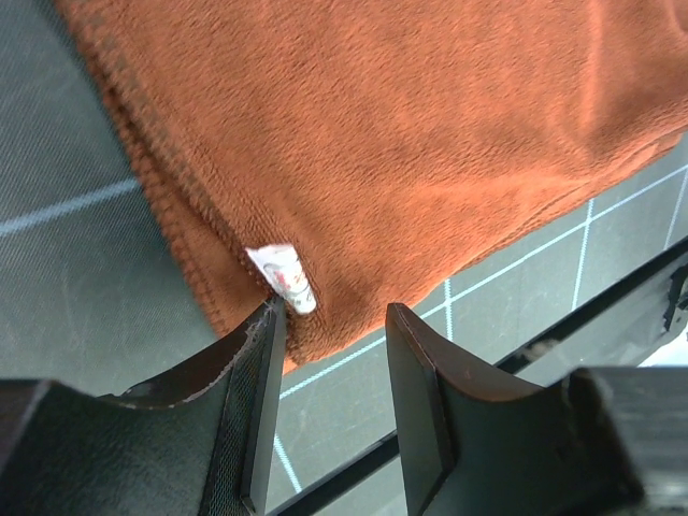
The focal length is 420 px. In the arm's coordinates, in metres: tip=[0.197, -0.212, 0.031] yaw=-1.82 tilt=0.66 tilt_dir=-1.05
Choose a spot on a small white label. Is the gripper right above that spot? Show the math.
Small white label: pixel (277, 262)
Spot straight below the gripper: (327, 303)
Gap right in the picture ≈ -0.018 m
Gap up in the picture ≈ 0.021 m
Picture right, in the arm's axes = (cos(yaw), sin(yaw)) = (cos(-1.82), sin(-1.82)) = (-0.247, -0.969)
Picture up, in the arm's axes = (-sin(yaw), cos(yaw)) = (0.969, -0.247)
Move = gap right * picture right + gap up * picture up = -0.018 * (-0.247, -0.969) + 0.021 * (0.969, -0.247) = (0.025, 0.012) m
Goal = tip + move = (0.197, -0.212) + (0.025, 0.012) = (0.222, -0.200) m
Length of the move = sqrt(0.025^2 + 0.012^2) = 0.028 m
Lined up (within 0.02 m)? 0.028 >= 0.02, so no
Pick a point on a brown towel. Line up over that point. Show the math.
Brown towel: pixel (392, 139)
Spot straight below the gripper: (327, 303)
Gap right in the picture ≈ 0.031 m
Gap up in the picture ≈ 0.055 m
Picture right, in the arm's axes = (cos(yaw), sin(yaw)) = (cos(-1.82), sin(-1.82)) = (-0.247, -0.969)
Picture up, in the arm's axes = (-sin(yaw), cos(yaw)) = (0.969, -0.247)
Move = gap right * picture right + gap up * picture up = 0.031 * (-0.247, -0.969) + 0.055 * (0.969, -0.247) = (0.046, -0.044) m
Goal = tip + move = (0.197, -0.212) + (0.046, -0.044) = (0.243, -0.256) m
Length of the move = sqrt(0.046^2 + (-0.044)^2) = 0.064 m
Lined up before the move (within 0.02 m)? 0.064 >= 0.02, so no
